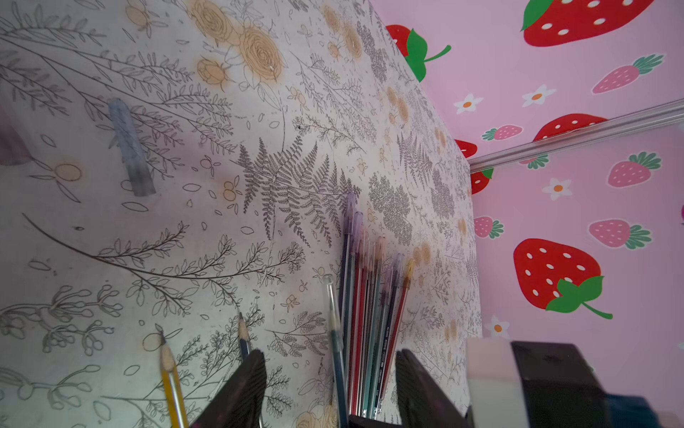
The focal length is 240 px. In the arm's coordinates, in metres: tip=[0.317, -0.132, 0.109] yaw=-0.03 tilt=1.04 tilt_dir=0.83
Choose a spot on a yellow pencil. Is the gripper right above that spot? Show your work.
Yellow pencil: at (169, 373)
Going straight down, the gripper lands at: (226, 329)
Gap right in the picture ≈ -0.031 m
Gap up in the picture ≈ -0.017 m
Picture right, in the arm's axes = (cos(yaw), sin(yaw)) = (cos(-0.03), sin(-0.03)) = (1.000, -0.030)
Picture up, in the arm's axes = (-sin(yaw), cos(yaw)) = (0.030, 1.000)
Move = gap right × picture right + gap up × picture up = -0.031 × (1.000, -0.030) + (-0.017) × (0.030, 1.000) = (-0.032, -0.016) m
New position = tip + move = (0.317, -0.132) + (-0.032, -0.016) = (0.285, -0.148) m
Length of the move = √((-0.032)² + (-0.016)²) = 0.036 m
Lined up (within 0.02 m)? 0.036 ≥ 0.02, so no
